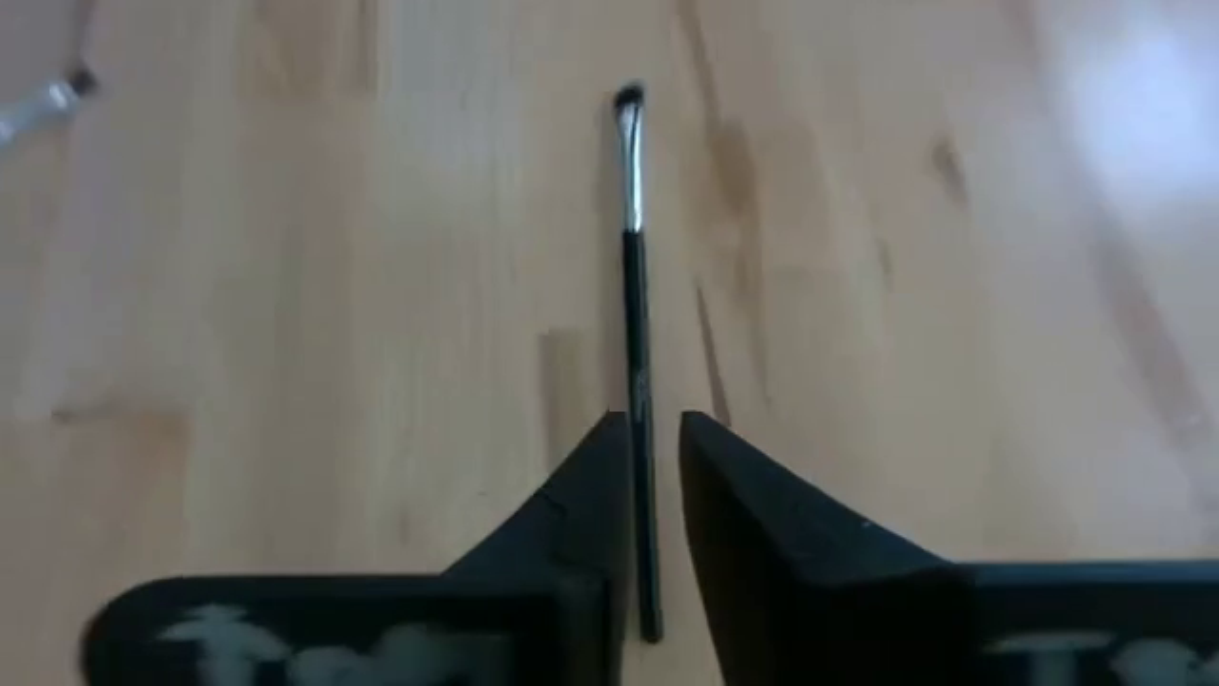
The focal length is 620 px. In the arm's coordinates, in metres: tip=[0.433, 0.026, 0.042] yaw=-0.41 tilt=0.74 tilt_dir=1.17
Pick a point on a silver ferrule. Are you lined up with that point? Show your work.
Silver ferrule: pixel (633, 113)
Where the gripper would land if lowered straight down: (650, 482)
Error right in the picture ≈ -0.004 m
Error up in the picture ≈ 0.109 m
Picture right, in the arm's axes = (cos(yaw), sin(yaw)) = (cos(-0.41), sin(-0.41)) = (0.917, -0.399)
Picture up, in the arm's axes = (-sin(yaw), cos(yaw)) = (0.399, 0.917)
Move = error right × picture right + error up × picture up = -0.004 × (0.917, -0.399) + 0.109 × (0.399, 0.917) = (0.040, 0.102) m
Goal = tip + move = (0.433, 0.026) + (0.040, 0.102) = (0.473, 0.128) m
Distance to move = √(0.040² + 0.102²) = 0.110 m
Lined up (within 0.02 m)? 0.110 ≥ 0.02, so no
